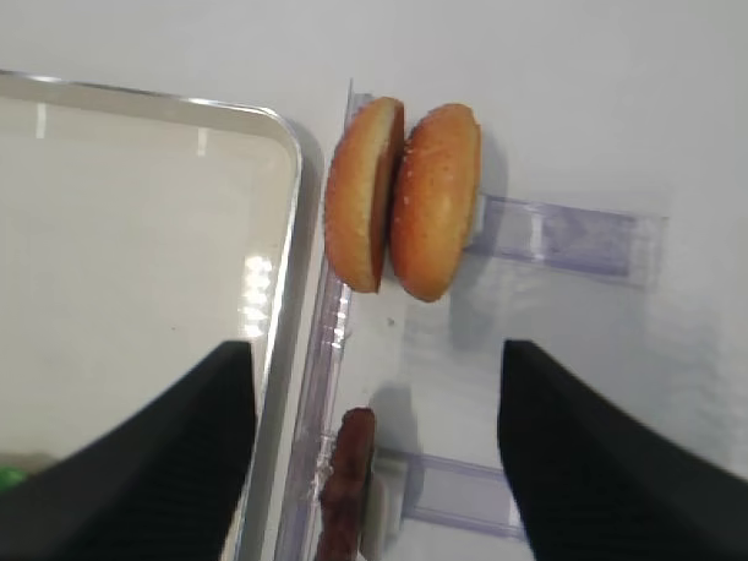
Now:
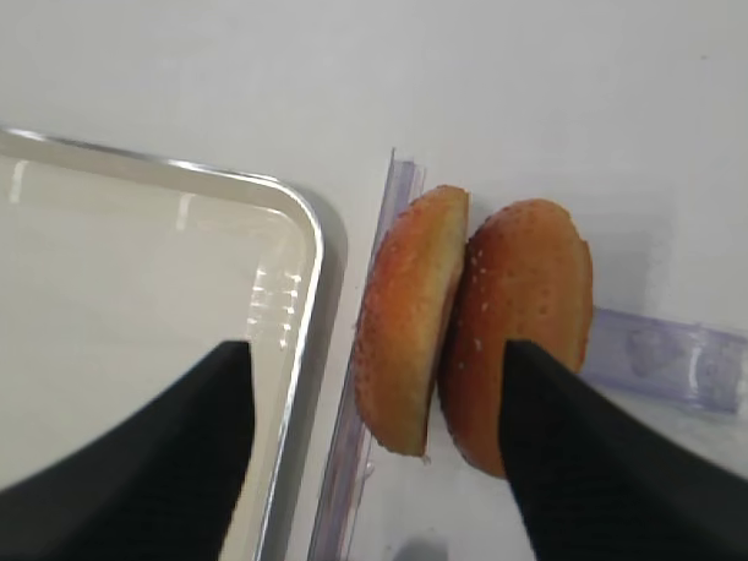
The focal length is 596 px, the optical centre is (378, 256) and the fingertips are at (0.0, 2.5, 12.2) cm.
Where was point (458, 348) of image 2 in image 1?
[395, 208]
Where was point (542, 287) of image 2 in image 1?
[446, 153]
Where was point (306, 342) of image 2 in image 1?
[293, 236]
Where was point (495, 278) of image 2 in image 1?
[417, 154]
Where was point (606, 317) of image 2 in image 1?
[523, 208]
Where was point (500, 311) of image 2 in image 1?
[419, 174]
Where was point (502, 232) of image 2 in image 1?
[424, 125]
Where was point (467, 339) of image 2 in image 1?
[400, 200]
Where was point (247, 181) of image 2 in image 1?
[241, 111]
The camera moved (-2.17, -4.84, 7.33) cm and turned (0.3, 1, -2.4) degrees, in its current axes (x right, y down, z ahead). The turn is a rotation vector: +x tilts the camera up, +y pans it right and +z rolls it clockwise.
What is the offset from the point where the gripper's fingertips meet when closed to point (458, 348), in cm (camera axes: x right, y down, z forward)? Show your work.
Same point in image 1: (395, 208)
Lens distortion: small
Corrected for the turn = (395, 208) rotated by (-0.3, -1, 2.4) degrees = (387, 212)
Shift in y = 212 - 348 = -136 px
Pixels from centre = 212 - 256 = -44 px
Depth = (focal length × move down - pixels from centre × move ahead) / shift = (596 × (-4.84) - (-44) × 7.33) / (-136) = (-2884.64 - (-322.52)) / (-136) = -2562.12 / (-136) = 18.8 cm
Right of the camera = (x - centre x) × depth / focal length = (458 - 378) × 18.8 / 596 = 2.5 cm
Down from the camera = (y - centre y) × depth / focal length = (348 - 256) × 18.8 / 596 = 2.9 cm
Offset = (right, down, depth) - fingertips = (2.5, 2.9, 18.8) - (0.0, 2.5, 12.2) = (2.5, 0.4, 6.6) cm
Would closing now pinch that exact spot? no
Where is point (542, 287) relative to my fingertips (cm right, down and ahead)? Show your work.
Same point in image 1: (446, 153)
Lens distortion: small
Corrected for the turn = (446, 153) rotated by (-0.3, -1, 2.4) degrees = (440, 159)
Shift in y = 159 - 287 = -128 px
Pixels from centre = 159 - 256 = -97 px
Depth = (focal length × move down - pixels from centre × move ahead) / shift = (596 × (-4.84) - (-97) × 7.33) / (-128) = (-2884.64 - (-711.01)) / (-128) = -2173.63 / (-128) = 17.0 cm
Right of the camera = (x - centre x) × depth / focal length = (542 - 378) × 17.0 / 596 = 4.7 cm
Down from the camera = (y - centre y) × depth / focal length = (287 - 256) × 17.0 / 596 = 0.9 cm
Offset = (right, down, depth) - fingertips = (4.7, 0.9, 17.0) - (0.0, 2.5, 12.2) = (4.7, -1.6, 4.8) cm
Would closing now pinch that exact spot? no
